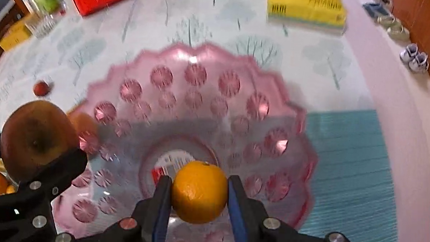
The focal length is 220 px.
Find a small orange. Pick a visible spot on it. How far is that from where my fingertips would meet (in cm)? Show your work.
Where the fingertips would meet: pixel (200, 184), depth ≈ 12.9 cm
Small orange: pixel (200, 191), depth ≈ 10.2 cm
Forward = object depth - fingertip depth = 10.2 - 12.9 = -2.7 cm
Right of the fingertips ≈ 0.0 cm
Down from the fingertips ≈ -0.4 cm
Distance = √(forward² + right² + down²) = √((-2.7)² + 0.0² + (-0.4)²) = 2.7 cm
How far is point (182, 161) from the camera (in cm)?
25.3
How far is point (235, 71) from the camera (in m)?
0.235
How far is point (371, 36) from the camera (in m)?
0.288
